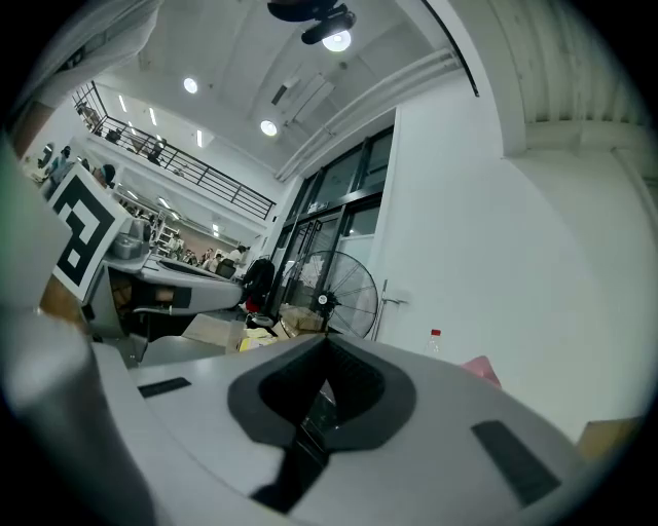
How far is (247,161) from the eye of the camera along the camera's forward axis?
14.912ft

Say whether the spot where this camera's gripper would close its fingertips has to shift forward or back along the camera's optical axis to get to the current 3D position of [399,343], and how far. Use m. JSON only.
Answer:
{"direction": "forward", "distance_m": 0.780}

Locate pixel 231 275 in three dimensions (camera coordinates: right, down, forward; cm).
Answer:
(-218.3, 35.5, 310.9)

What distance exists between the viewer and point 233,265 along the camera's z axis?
3.27 m

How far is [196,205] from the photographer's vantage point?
395.0 cm

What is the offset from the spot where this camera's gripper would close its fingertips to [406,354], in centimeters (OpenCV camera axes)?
(4.8, -0.2, -3.5)

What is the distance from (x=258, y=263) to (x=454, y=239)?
10.608 feet

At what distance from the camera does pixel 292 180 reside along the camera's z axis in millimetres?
5058

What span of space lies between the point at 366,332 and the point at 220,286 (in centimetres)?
103.3

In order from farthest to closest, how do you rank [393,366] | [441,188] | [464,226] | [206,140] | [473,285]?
[206,140] > [441,188] > [464,226] > [473,285] > [393,366]

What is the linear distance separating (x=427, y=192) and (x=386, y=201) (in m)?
0.41

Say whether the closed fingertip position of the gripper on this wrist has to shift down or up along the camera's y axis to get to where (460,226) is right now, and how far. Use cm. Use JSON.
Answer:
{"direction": "up", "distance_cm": 28.0}

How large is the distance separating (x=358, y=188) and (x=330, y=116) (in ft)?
8.22

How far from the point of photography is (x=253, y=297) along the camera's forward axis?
2.85m

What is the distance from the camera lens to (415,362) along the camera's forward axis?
0.06 meters

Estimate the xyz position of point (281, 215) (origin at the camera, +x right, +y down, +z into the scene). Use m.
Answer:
(-1.437, -1.318, 4.360)

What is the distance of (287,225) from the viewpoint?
4057 millimetres

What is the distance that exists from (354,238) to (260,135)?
468.0 cm

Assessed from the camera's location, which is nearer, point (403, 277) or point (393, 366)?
point (393, 366)

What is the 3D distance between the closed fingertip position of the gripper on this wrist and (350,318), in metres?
1.06

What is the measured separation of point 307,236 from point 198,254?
15.699 ft

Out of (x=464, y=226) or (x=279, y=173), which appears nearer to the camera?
(x=464, y=226)

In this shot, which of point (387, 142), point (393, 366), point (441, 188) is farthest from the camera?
point (387, 142)

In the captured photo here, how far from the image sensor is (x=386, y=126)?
2649 millimetres

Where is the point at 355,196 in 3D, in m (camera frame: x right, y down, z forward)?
(0.390, -0.982, 2.291)

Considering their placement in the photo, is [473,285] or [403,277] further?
[403,277]

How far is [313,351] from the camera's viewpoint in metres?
0.09
